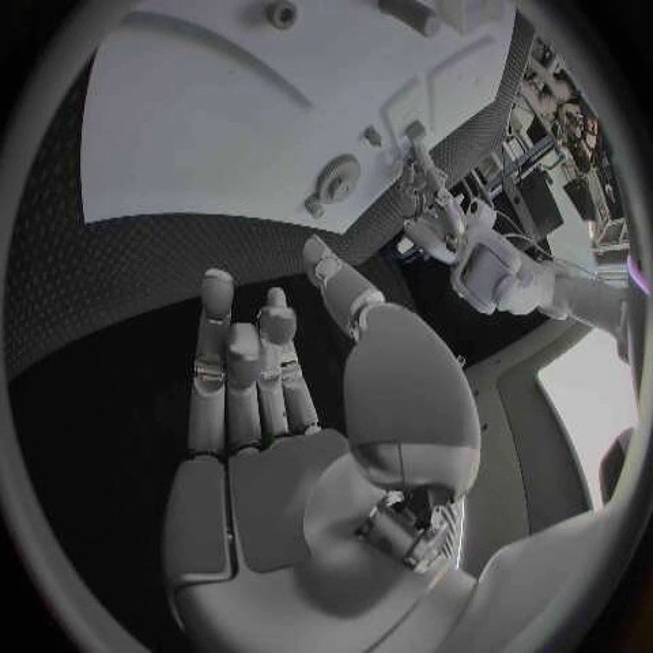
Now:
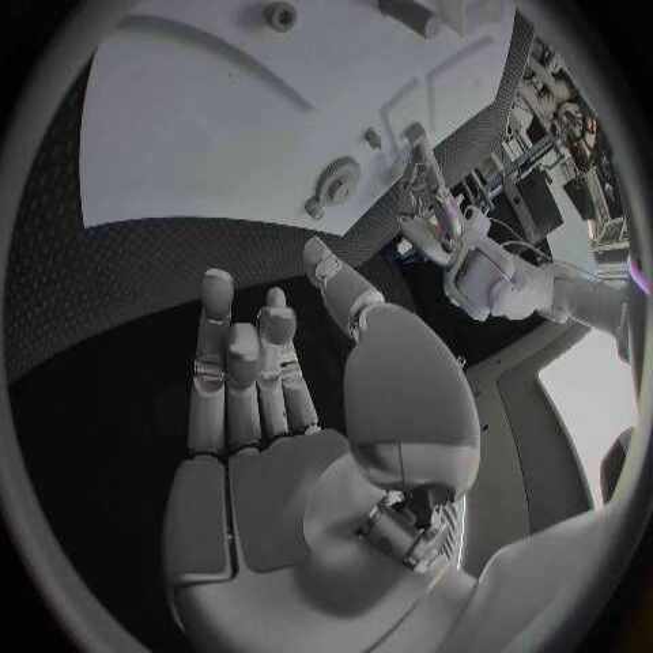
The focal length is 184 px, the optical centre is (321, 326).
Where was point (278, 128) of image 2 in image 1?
[277, 126]
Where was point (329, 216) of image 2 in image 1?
[329, 215]
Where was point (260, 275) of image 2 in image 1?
[260, 273]
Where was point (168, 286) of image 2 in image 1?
[167, 283]
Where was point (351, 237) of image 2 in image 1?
[351, 236]
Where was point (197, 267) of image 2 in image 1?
[197, 264]
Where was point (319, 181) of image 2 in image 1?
[319, 179]
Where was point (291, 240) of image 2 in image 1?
[291, 238]
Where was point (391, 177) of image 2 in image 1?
[391, 175]
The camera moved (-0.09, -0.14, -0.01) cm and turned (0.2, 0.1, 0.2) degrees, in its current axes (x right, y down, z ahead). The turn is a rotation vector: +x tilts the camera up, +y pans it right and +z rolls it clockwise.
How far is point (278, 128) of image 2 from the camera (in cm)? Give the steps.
Same point in image 1: (277, 126)
Lens distortion: too large to triangulate
Estimated depth ~ 10.6 cm
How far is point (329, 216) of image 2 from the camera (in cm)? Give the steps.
Same point in image 1: (329, 215)
Lens distortion: too large to triangulate
Estimated depth ~ 27.1 cm
